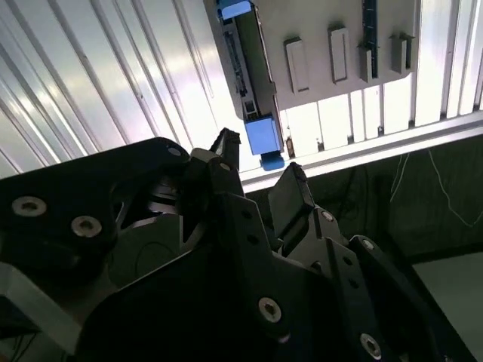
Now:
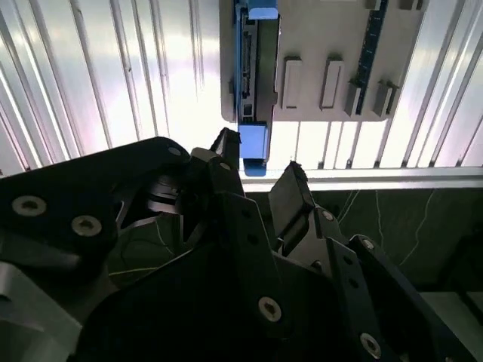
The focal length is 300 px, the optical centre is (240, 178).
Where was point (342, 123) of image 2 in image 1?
[362, 91]
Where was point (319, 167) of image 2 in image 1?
[349, 142]
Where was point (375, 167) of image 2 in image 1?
[410, 127]
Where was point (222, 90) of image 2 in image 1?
[230, 92]
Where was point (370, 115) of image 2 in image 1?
[390, 75]
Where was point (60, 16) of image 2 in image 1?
[71, 67]
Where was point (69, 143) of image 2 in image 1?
hidden
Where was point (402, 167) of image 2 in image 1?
[441, 119]
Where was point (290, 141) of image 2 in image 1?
[312, 123]
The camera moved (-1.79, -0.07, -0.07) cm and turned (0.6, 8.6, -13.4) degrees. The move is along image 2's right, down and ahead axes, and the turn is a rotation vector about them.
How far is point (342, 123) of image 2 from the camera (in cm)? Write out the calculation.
In image 1: (362, 91)
Lens distortion: small
Corrected for the turn = (362, 91) rotated by (-0.6, -8.6, 13.4) degrees = (328, 123)
Parallax in x = 328 - 342 = -14 px
Pixels from centre = 328 - 240 = 88 px
Depth = (focal length · move right - pixels from centre · move ahead) / parallax = (300 · (-1.79) - 88 · (-0.07)) / (-14) = (-537 - (-6.16)) / (-14) = -530.84 / (-14) = 37.9 cm
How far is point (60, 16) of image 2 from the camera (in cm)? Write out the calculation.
In image 1: (71, 67)
Lens distortion: small
Corrected for the turn = (71, 67) rotated by (-0.6, -8.6, 13.4) degrees = (42, 15)
Parallax in x = 42 - 60 = -18 px
Pixels from centre = 42 - 240 = -198 px
Depth = (focal length · move right - pixels from centre · move ahead) / parallax = (300 · (-1.79) - (-198) · (-0.07)) / (-18) = (-537 - 13.86) / (-18) = -550.86 / (-18) = 30.6 cm
